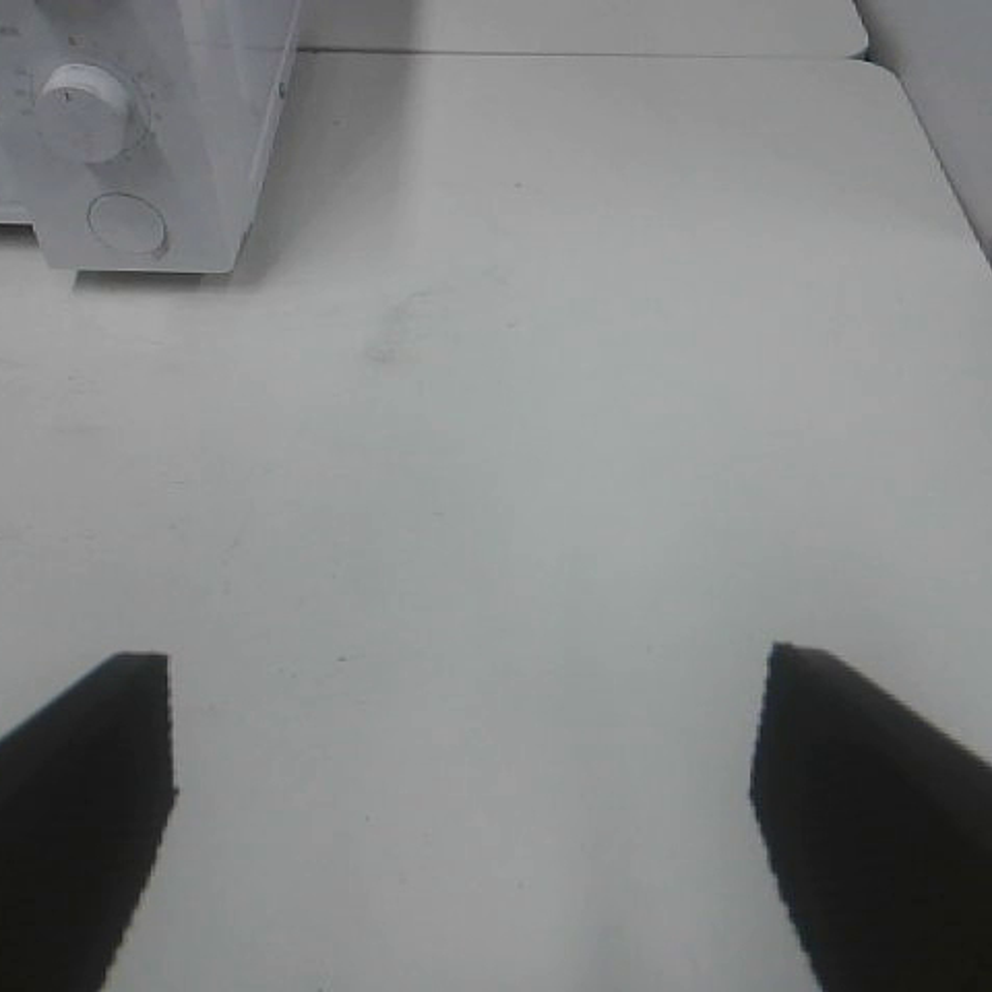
distance camera to the microwave seen at <108, 125> = 43.4 cm.
the microwave seen at <108, 125> left-right relation to gripper = Left.
Vertical gripper aim correction toward the microwave seen at <108, 125> (wrist cam) = Up.
